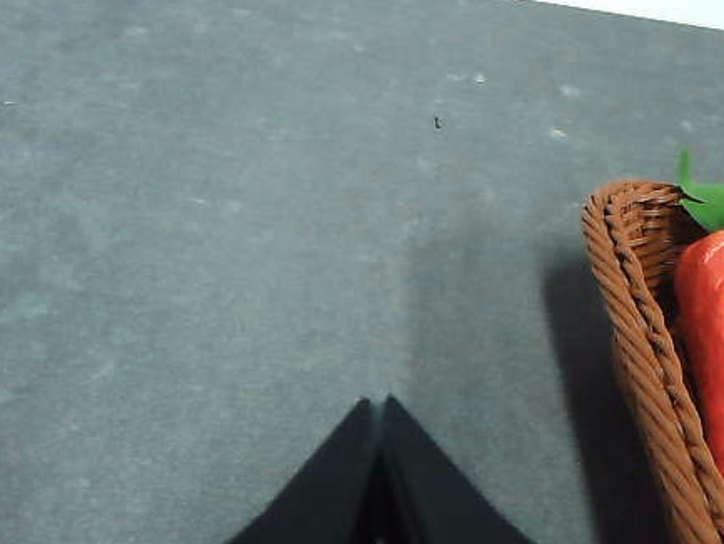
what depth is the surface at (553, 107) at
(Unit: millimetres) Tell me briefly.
Approximately 522 mm.
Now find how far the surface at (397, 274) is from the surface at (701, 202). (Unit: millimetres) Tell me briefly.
133 mm
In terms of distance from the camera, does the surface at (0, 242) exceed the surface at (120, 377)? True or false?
true
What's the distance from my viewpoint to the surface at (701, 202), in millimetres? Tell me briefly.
Close to 295 mm.
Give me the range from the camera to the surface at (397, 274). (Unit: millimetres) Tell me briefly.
The depth is 352 mm.
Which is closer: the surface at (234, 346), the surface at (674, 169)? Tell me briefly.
The surface at (234, 346) is closer to the camera.
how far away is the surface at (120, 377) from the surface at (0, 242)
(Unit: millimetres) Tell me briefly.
~99 mm
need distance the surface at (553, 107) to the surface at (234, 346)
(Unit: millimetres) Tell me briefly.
320 mm
